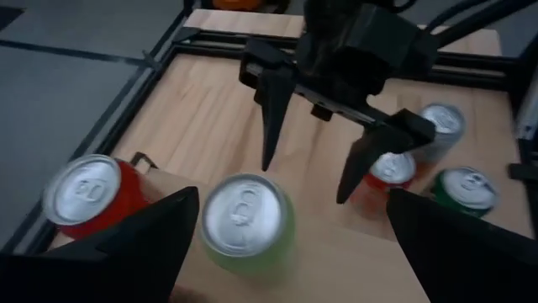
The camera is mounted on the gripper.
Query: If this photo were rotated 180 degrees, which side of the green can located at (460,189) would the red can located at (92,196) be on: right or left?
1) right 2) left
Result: 1
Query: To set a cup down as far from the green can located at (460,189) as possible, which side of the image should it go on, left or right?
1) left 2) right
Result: 1
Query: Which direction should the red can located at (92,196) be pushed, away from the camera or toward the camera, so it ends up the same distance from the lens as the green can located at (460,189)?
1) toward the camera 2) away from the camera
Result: 2
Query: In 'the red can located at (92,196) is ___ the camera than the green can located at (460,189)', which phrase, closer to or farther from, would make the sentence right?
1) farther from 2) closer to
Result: 2
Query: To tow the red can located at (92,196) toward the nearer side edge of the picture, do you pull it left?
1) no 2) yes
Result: 2
